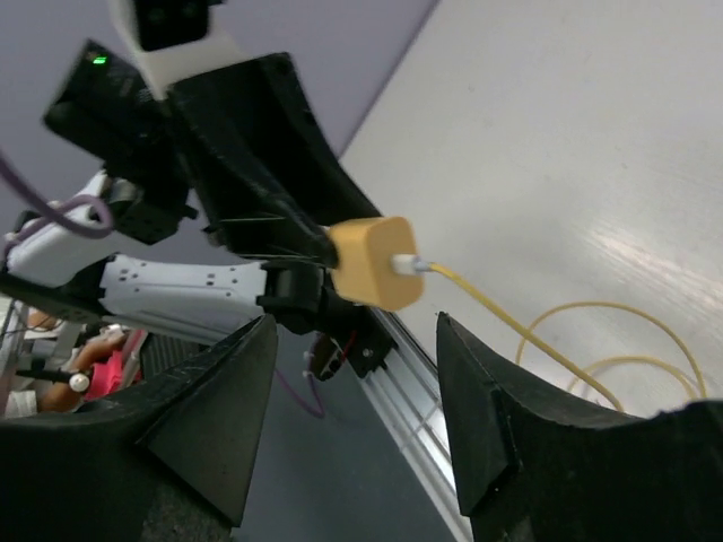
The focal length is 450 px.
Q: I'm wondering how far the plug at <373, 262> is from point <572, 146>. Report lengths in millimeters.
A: Taking depth into account, point <572, 146> and the plug at <373, 262> are 367 millimeters apart.
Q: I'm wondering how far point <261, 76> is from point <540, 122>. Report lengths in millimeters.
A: Taking depth into account, point <540, 122> and point <261, 76> are 374 millimeters apart.
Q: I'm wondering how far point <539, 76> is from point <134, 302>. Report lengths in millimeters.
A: Taking depth into account, point <134, 302> and point <539, 76> are 556 millimeters apart.
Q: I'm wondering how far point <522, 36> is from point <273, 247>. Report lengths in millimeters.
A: Taking depth into account, point <273, 247> and point <522, 36> are 505 millimeters apart.
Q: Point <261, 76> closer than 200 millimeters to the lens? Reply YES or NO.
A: NO
